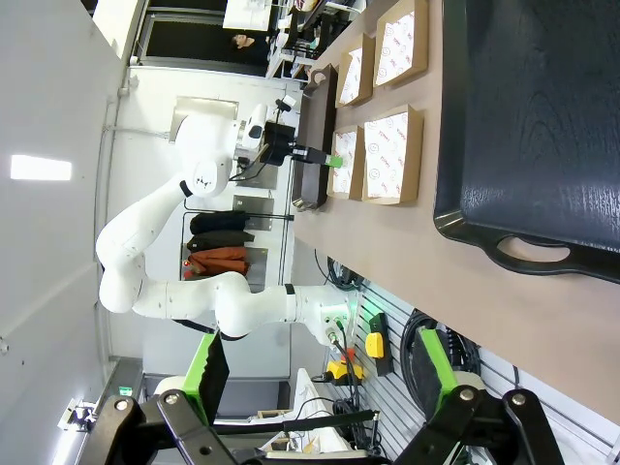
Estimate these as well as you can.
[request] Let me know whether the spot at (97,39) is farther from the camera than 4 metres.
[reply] no
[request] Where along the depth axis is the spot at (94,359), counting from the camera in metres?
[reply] 3.42 metres
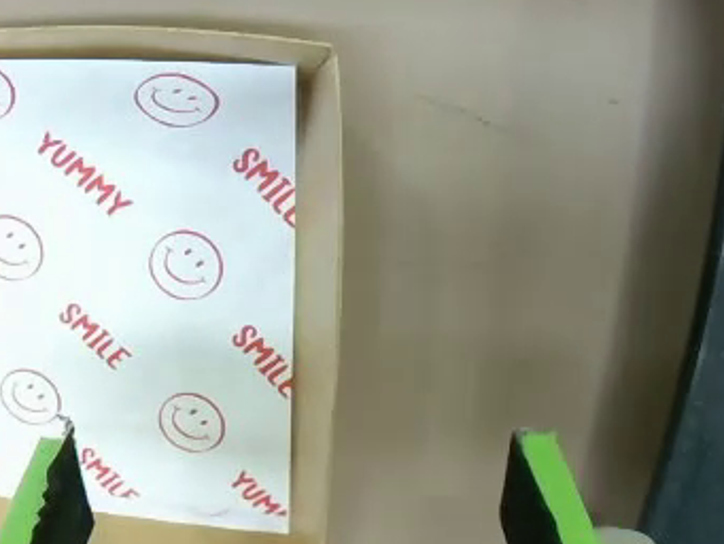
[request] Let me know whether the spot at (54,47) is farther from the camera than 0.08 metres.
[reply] yes
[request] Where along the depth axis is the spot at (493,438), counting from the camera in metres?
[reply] 0.20 metres
